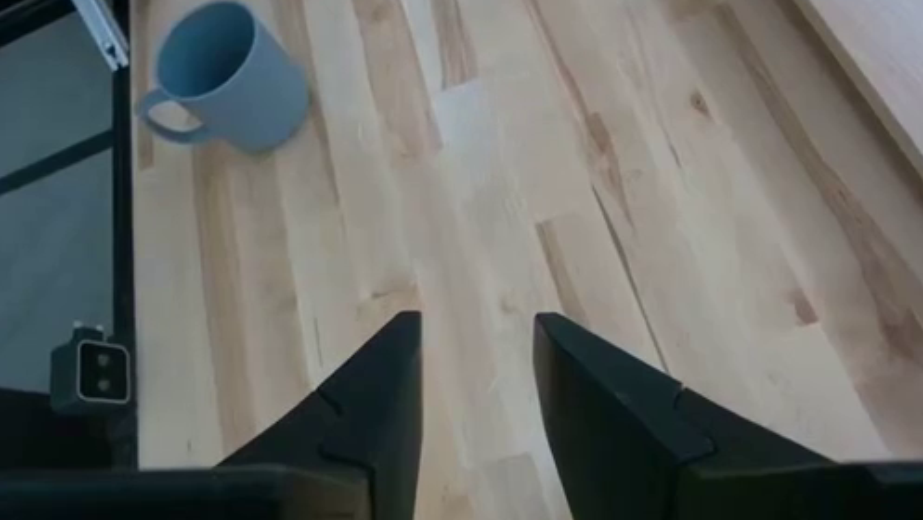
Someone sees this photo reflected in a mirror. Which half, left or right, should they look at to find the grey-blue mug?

Right

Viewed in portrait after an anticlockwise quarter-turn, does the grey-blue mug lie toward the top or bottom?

Bottom

